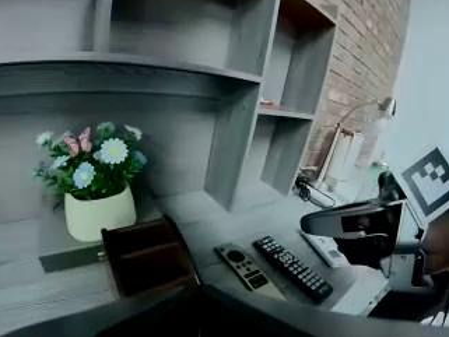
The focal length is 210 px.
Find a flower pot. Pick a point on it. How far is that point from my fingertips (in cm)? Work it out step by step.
Where the fingertips would meet: pixel (211, 283), depth ≈ 11.0 cm
Flower pot: pixel (97, 211), depth ≈ 31.8 cm
Ahead = object depth - fingertip depth = 31.8 - 11.0 = 20.8 cm
Right of the fingertips ≈ -16.7 cm
Down from the fingertips ≈ -1.3 cm
Straight-line distance = sqrt(ahead^2 + right^2 + down^2) = sqrt(20.8^2 + (-16.7)^2 + (-1.3)^2) = 26.7 cm
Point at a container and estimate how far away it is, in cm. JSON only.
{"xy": [150, 255], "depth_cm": 26.7}
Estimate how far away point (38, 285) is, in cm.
28.4
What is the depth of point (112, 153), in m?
0.264
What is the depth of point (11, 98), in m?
0.296
